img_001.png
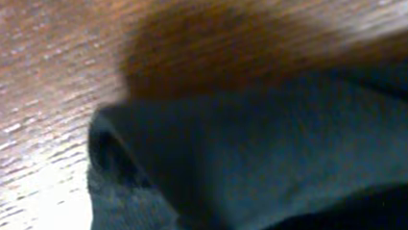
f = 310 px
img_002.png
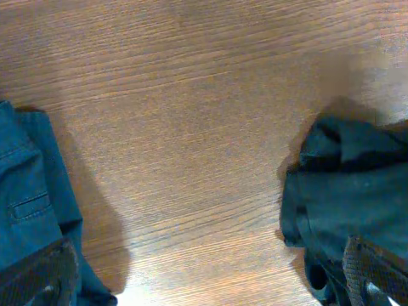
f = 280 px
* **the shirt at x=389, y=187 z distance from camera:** 29.0cm
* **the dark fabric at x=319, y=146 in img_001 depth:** 8.6cm
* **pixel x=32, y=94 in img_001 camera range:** 7.8cm
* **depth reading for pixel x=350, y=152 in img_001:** 8.7cm
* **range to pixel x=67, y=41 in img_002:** 27.4cm
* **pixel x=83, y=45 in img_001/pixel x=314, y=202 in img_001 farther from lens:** Pixel x=314, y=202 in img_001
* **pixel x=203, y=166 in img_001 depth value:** 8.9cm
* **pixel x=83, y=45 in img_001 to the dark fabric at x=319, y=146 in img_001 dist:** 6.6cm
